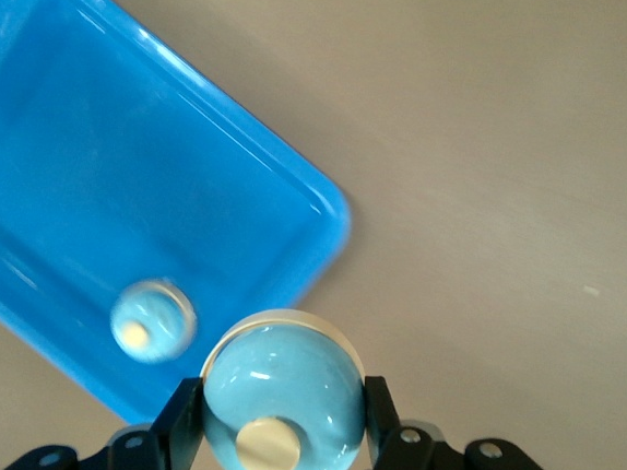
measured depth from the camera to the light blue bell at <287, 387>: 5.1 in
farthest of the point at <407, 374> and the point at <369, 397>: the point at <407, 374>
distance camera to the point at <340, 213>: 12.0 in
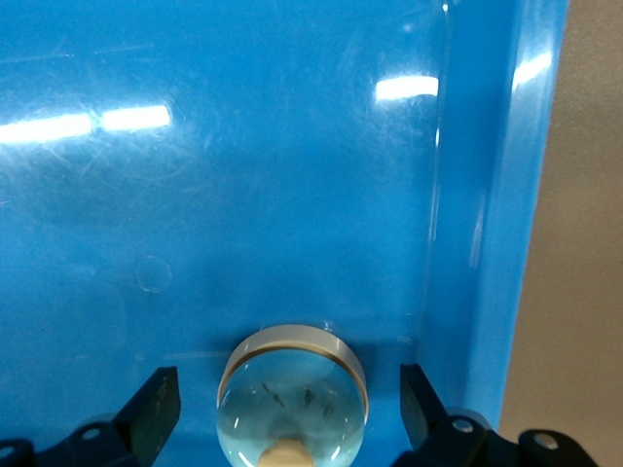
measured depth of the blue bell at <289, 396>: 5.2 in
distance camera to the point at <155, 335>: 6.5 in
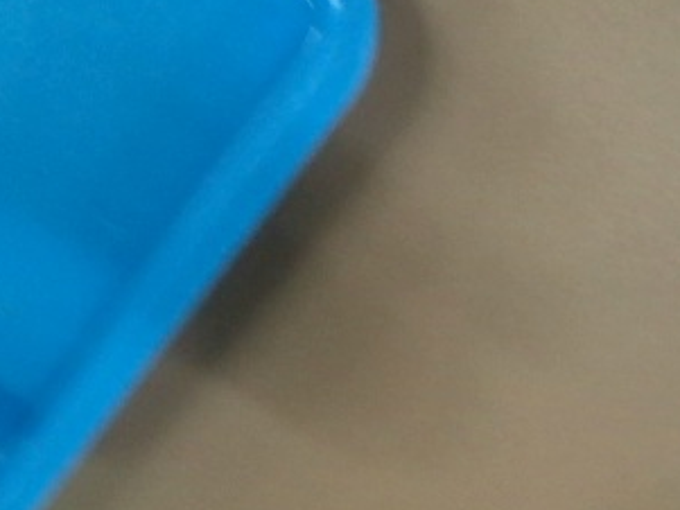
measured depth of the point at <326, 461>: 13.2 in
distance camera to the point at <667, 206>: 11.3 in
